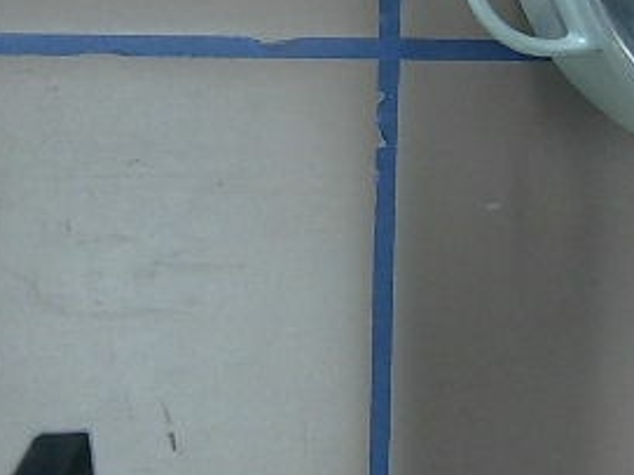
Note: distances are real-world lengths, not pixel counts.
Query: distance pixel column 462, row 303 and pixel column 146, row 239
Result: 15.4 centimeters.
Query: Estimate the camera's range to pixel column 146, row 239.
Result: 52.4 centimeters.
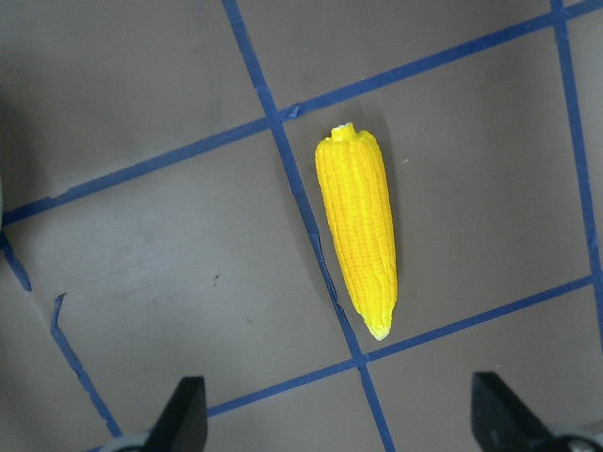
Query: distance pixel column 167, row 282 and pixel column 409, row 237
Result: 21.6 centimeters.
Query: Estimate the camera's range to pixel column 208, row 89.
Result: 33.6 centimeters.
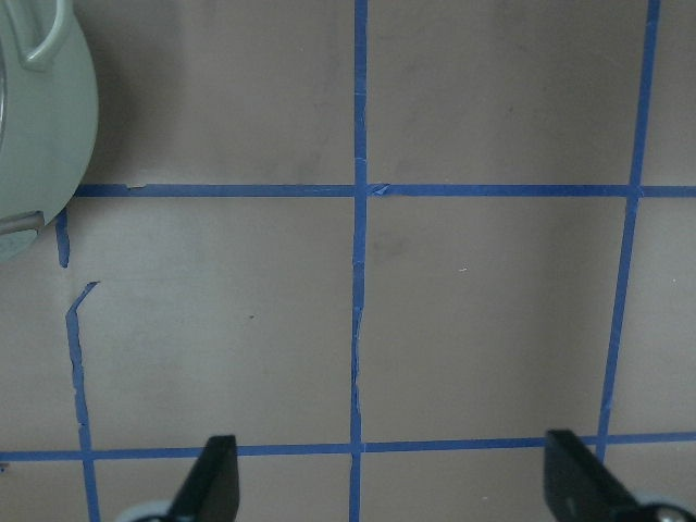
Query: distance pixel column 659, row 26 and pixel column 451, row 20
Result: 17.2 centimeters.
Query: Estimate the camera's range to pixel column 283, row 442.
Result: 46.7 centimeters.
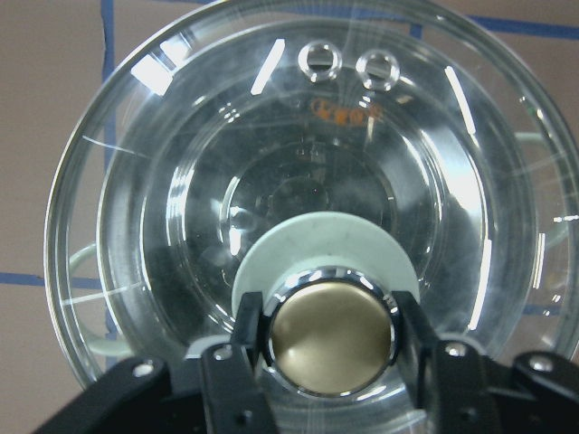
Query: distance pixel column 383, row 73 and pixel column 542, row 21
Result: 21.4 centimeters.
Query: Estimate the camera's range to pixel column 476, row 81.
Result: 19.9 centimeters.
